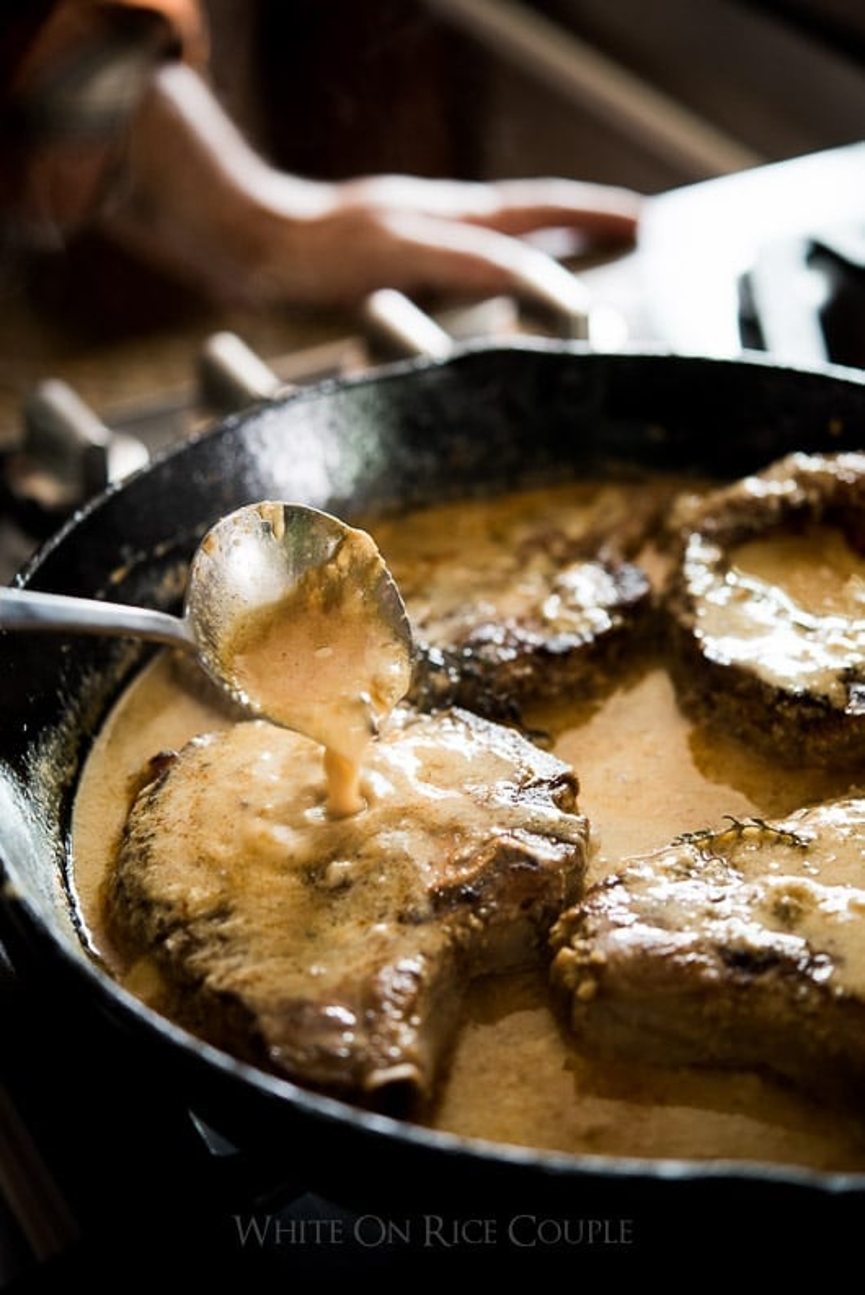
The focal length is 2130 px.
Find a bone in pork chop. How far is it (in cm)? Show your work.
Pixel: (345, 894)
Endpoints: (116, 943), (586, 839)
Apparent size = √((586 - 116)² + (943 - 839)²) = 481 px
Actual size ≈ 11.0 cm
Distance = focal length · actual size / apparent size = 2130 · 11.0 / 481 = 48.7 cm
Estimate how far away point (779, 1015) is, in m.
0.460
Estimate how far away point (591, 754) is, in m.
0.542
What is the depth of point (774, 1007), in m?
0.460
